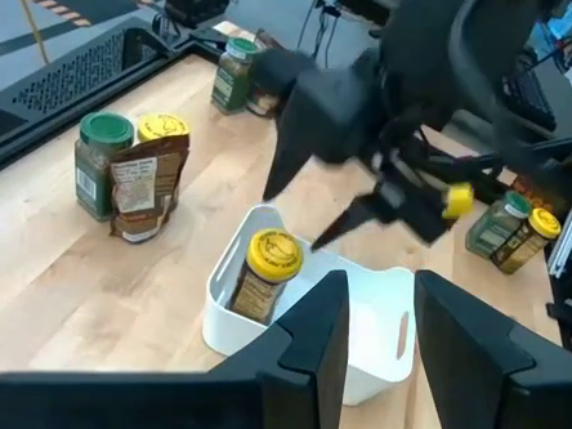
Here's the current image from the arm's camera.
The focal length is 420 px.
In the camera's view, which way would the yellow-lidded spice jar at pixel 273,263 need to slide to line up with the green lid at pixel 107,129: right or left?
Answer: Left.
Of the gripper's left or right sides in the wrist camera view, which one has the yellow-lidded spice jar?
Answer: Left.
Is the green lid most distant from the left or right edge of the photo?
Answer: Right.
Which way should the wrist camera pan, right or left, to push the white tray at pixel 381,289 out of the image soonest?
Answer: Left.
